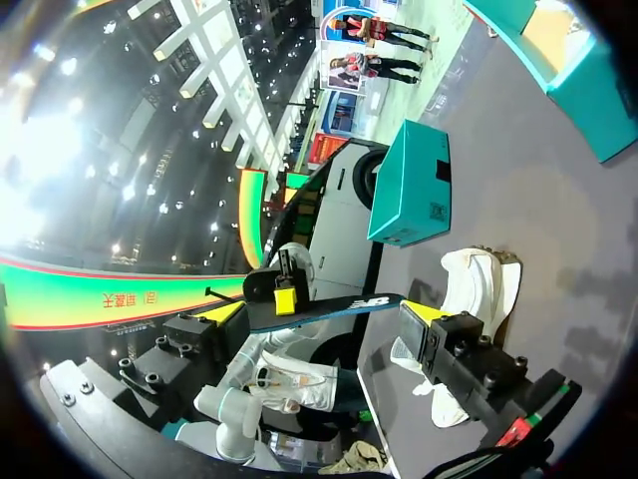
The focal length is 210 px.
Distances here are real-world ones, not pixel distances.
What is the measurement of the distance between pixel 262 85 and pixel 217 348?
8.800 meters

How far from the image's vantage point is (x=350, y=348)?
2539mm

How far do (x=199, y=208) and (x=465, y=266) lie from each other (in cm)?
704.7

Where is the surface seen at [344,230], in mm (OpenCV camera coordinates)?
(273, 1, 2793)

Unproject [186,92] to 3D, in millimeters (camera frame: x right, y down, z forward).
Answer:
(-3753, -3771, 3969)

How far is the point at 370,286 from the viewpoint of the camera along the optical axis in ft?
8.801

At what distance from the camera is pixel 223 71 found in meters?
4.701

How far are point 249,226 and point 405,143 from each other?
6.686 metres

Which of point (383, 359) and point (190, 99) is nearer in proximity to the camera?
point (383, 359)

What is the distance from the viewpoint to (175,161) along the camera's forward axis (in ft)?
15.465

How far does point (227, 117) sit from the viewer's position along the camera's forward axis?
5.973 meters

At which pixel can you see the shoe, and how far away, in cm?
(469, 289), 22.0 cm

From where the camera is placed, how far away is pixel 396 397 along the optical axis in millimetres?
431

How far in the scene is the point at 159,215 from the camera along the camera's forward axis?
4545 millimetres

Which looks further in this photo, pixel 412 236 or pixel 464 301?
pixel 412 236

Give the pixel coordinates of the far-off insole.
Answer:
(329, 304)

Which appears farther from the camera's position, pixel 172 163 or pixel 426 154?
pixel 172 163

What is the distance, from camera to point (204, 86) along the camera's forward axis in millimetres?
4683

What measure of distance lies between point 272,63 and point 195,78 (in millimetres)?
3544
